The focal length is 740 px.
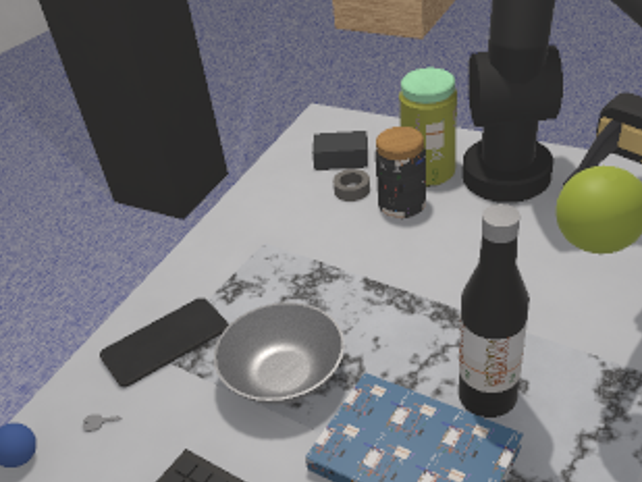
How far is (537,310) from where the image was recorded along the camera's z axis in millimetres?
835

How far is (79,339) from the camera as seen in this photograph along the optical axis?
1.992 metres

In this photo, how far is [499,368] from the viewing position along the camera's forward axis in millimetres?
682

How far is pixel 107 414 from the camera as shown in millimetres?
787

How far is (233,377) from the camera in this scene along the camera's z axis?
784mm

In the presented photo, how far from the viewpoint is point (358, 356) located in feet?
2.662

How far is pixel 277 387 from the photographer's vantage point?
2.574 ft

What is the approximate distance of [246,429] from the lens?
75.2 cm

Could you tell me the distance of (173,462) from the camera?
2.347ft

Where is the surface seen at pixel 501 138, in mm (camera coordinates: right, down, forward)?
(230, -129, 959)
